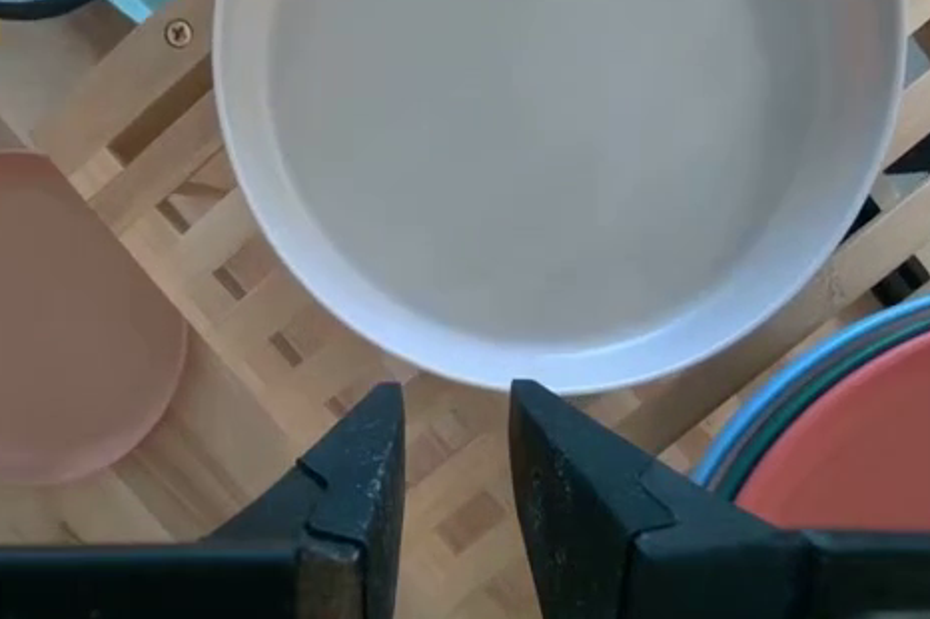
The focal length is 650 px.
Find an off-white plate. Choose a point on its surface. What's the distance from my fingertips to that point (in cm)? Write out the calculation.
Where the fingertips would meet: pixel (459, 409), depth ≈ 10.9 cm
Off-white plate: pixel (555, 126), depth ≈ 19.7 cm
Ahead = object depth − fingertip depth = 19.7 − 10.9 = 8.8 cm
Right of the fingertips ≈ 3.8 cm
Down from the fingertips ≈ -7.1 cm
Distance = √(ahead² + right² + down²) = √(8.8² + 3.8² + (-7.1)²) = 11.9 cm
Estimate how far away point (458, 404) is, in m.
0.206
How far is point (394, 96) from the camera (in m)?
0.197
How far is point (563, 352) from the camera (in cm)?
19.8
